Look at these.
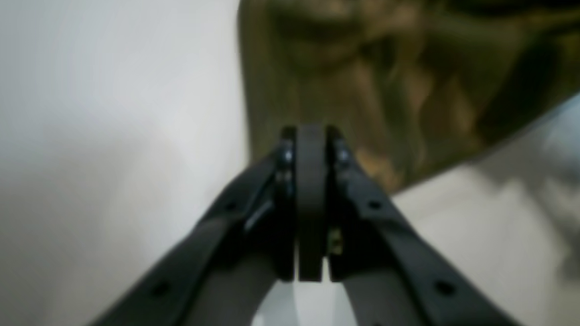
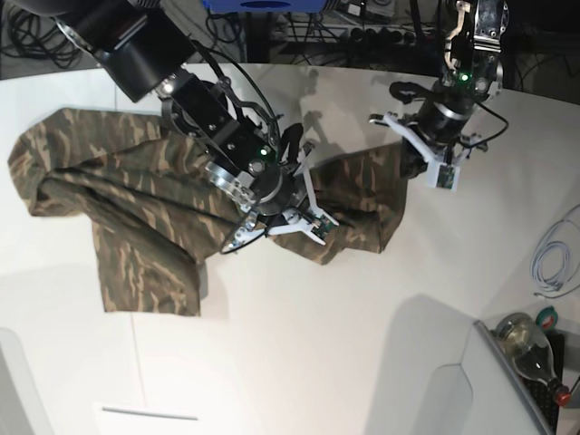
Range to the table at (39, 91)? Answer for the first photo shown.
198 mm
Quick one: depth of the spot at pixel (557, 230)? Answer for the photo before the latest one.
159 mm
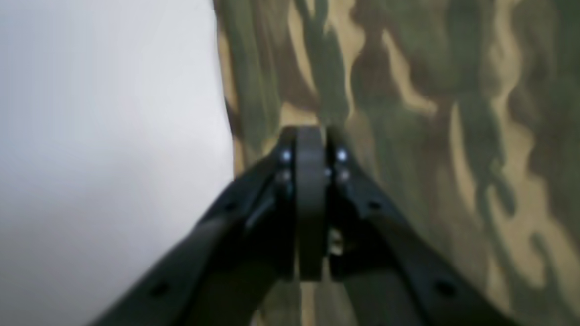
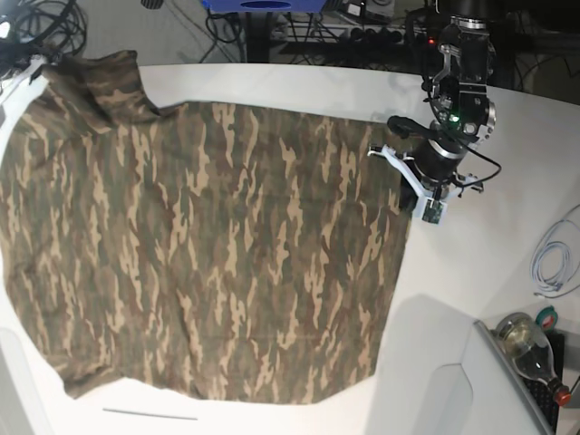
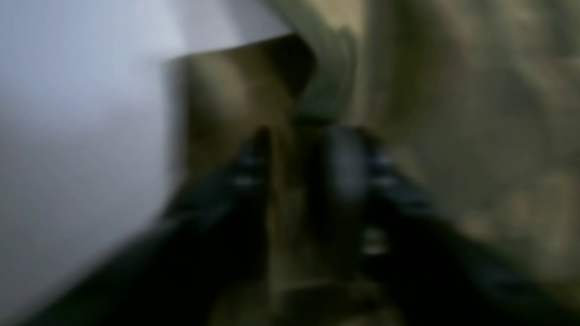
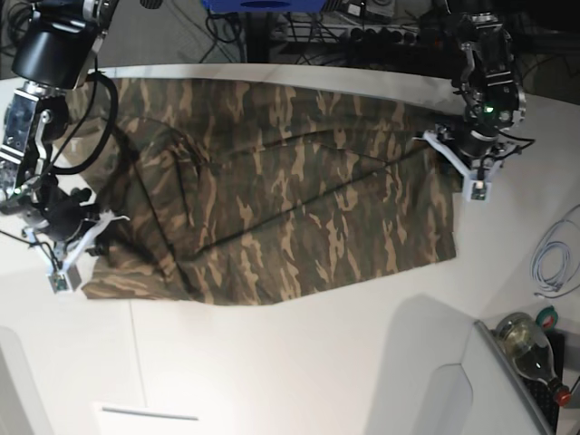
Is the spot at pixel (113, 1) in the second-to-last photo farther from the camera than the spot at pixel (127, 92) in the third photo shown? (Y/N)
N
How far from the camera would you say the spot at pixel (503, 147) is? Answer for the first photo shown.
166 mm
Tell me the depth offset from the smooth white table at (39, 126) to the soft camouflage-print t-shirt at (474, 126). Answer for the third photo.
-48 mm
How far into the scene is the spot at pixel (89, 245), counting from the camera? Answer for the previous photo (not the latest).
174 mm
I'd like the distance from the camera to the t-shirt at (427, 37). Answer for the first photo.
174 mm
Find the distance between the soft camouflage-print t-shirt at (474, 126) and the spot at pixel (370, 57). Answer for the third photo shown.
56 mm
